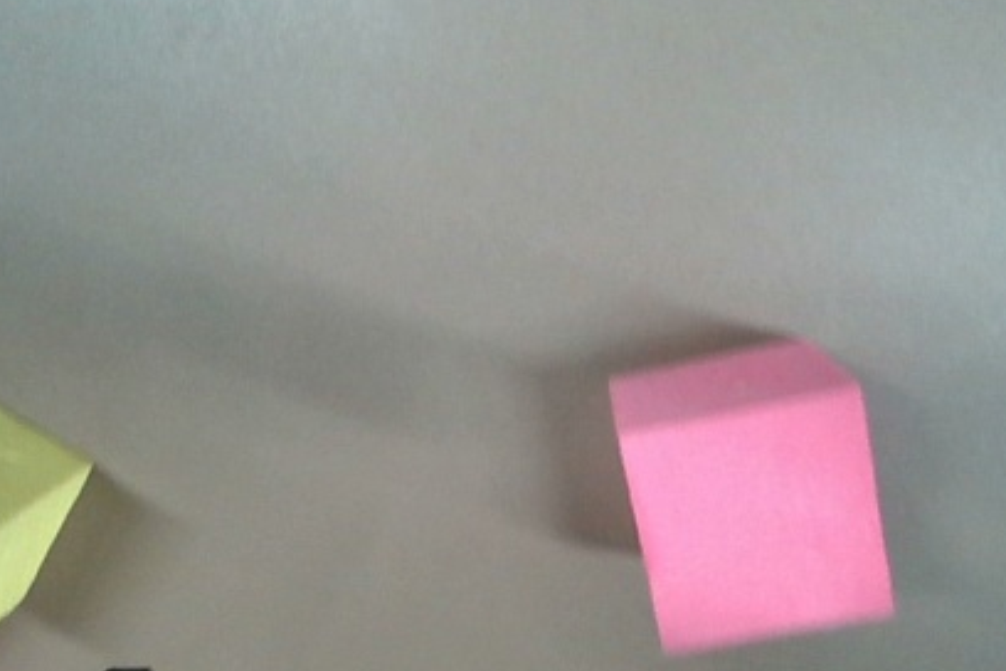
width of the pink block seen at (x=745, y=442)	5.9 centimetres
